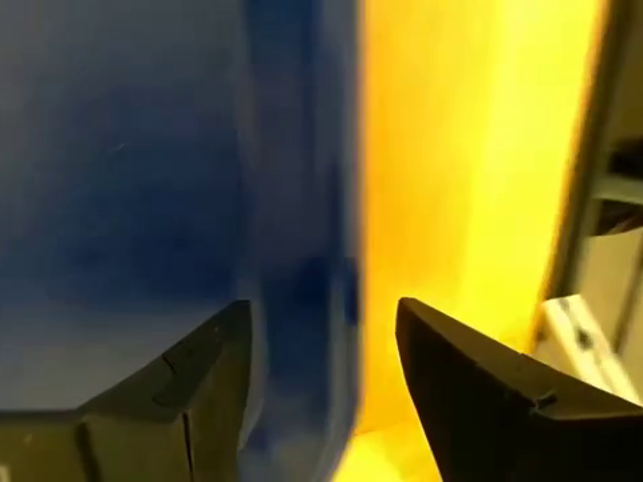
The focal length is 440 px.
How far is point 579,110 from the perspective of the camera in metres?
0.148

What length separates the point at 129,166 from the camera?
0.096 m

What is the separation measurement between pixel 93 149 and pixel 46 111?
0.012 m

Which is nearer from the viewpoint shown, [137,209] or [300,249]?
[137,209]

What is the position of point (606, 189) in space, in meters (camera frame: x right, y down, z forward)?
(0.098, -0.018, 0.159)

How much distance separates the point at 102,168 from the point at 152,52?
0.028m

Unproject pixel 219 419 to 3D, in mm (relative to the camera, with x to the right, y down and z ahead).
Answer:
(-18, 30, 72)

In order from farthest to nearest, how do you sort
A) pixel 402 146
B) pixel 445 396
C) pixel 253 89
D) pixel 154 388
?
pixel 402 146
pixel 253 89
pixel 445 396
pixel 154 388

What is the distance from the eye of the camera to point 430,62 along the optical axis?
4.78 inches

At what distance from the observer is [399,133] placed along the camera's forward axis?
124 millimetres

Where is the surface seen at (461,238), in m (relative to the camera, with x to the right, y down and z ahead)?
(0.045, -0.001, 0.145)

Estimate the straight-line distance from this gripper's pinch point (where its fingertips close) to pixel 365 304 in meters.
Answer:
0.030

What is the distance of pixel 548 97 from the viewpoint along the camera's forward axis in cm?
14.2

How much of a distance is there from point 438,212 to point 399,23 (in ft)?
0.181

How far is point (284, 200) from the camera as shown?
0.376 ft

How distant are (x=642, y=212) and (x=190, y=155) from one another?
0.161 m

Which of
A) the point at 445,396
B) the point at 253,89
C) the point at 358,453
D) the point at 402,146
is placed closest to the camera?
the point at 445,396

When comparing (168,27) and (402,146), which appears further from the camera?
(402,146)

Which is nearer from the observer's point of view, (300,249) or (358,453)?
(300,249)

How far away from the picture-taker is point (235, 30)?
3.84 inches

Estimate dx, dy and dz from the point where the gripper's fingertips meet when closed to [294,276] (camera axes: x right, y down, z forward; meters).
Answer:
(-0.008, -0.010, 0.013)

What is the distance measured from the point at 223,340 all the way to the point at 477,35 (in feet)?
0.355

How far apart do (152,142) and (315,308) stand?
0.065m

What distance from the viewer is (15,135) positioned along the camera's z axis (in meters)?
0.085

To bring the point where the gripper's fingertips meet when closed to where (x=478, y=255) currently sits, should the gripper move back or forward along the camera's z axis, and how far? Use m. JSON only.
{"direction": "forward", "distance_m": 0.040}

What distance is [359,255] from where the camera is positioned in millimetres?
130

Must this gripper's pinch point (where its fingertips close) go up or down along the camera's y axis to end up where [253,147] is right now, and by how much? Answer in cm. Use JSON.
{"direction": "up", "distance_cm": 4.3}
